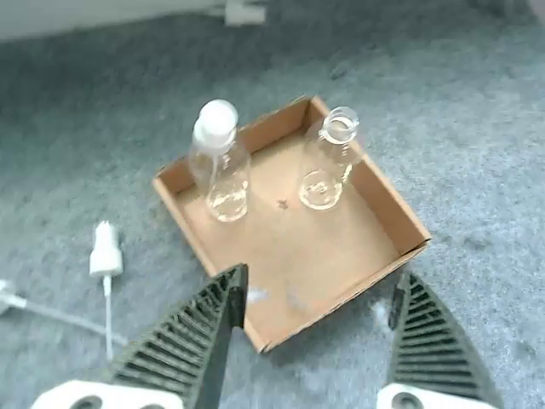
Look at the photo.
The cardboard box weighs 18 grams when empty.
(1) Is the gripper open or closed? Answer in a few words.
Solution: It is open.
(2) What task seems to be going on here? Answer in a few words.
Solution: Fitting pump tops onto bottles.
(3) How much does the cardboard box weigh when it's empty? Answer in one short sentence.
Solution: The empty cardboard box weighs 18 grams.
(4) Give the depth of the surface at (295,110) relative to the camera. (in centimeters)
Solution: 33 cm.
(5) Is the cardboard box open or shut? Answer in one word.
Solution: Open
